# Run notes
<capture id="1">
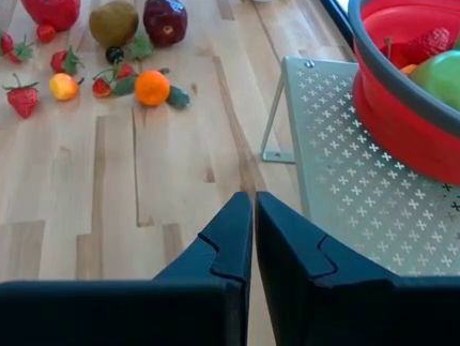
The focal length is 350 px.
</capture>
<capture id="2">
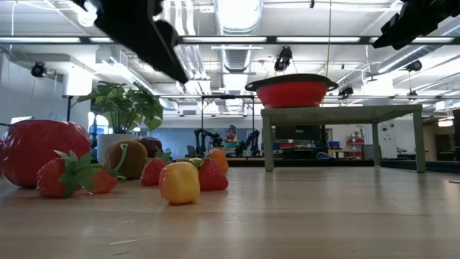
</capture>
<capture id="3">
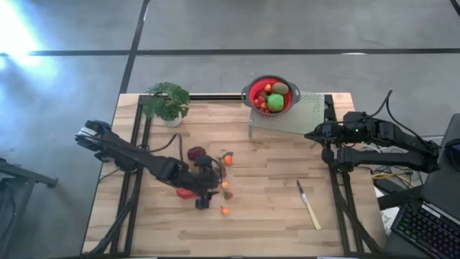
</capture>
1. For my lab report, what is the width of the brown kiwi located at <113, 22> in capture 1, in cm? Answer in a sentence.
My estimate is 7 cm.
